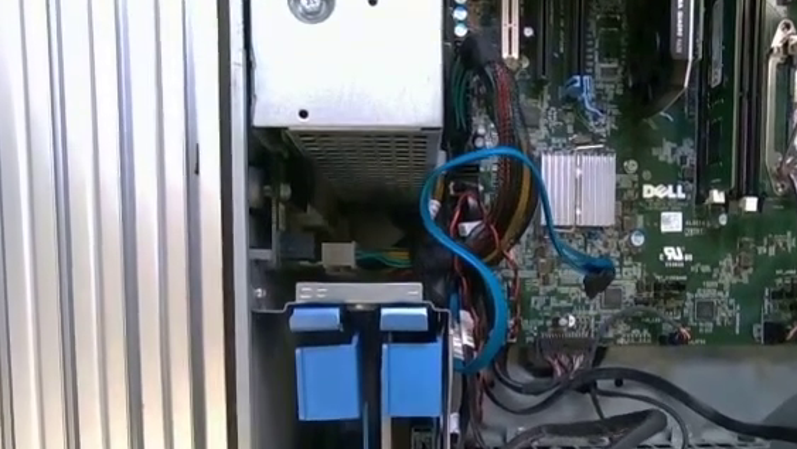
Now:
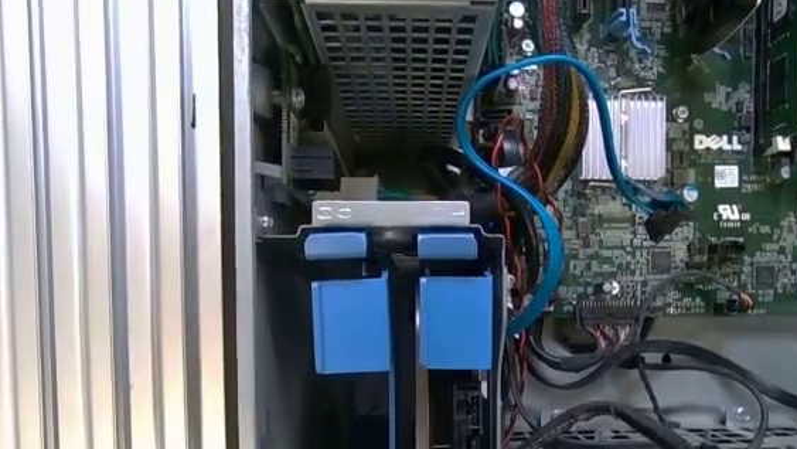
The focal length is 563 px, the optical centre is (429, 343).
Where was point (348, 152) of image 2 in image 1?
[333, 207]
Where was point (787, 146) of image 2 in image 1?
[722, 199]
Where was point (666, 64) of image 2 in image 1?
[618, 121]
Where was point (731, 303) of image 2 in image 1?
[672, 337]
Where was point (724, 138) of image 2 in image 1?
[669, 187]
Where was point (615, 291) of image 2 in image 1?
[571, 323]
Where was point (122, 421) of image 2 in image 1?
[135, 437]
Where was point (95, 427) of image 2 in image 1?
[112, 442]
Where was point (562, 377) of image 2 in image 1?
[523, 400]
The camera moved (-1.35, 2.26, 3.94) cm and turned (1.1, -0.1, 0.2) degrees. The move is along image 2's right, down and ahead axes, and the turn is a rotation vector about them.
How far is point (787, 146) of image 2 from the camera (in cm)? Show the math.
Match in image 1: (722, 199)
Lens distortion: small
Corrected for the turn = (722, 199) rotated by (-1.1, 0.1, -0.2) degrees = (721, 209)
Shift in x = 721 - 787 = -66 px
Pixels from centre = 721 - 429 = 292 px
Depth = (focal length · move right - pixels from centre · move ahead) / shift = (563 · (-1.35) - 292 · 3.94) / (-66) = (-760.05 - 1150.48) / (-66) = -1910.53 / (-66) = 28.9 cm
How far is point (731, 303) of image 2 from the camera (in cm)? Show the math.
Match in image 1: (672, 337)
Lens distortion: small
Corrected for the turn = (672, 337) rotated by (-1.1, 0.1, -0.2) degrees = (673, 347)
Shift in x = 673 - 731 = -58 px
Pixels from centre = 673 - 429 = 244 px
Depth = (focal length · move right - pixels from centre · move ahead) / shift = (563 · (-1.35) - 244 · 3.94) / (-58) = (-760.05 - 961.36) / (-58) = -1721.41 / (-58) = 29.7 cm
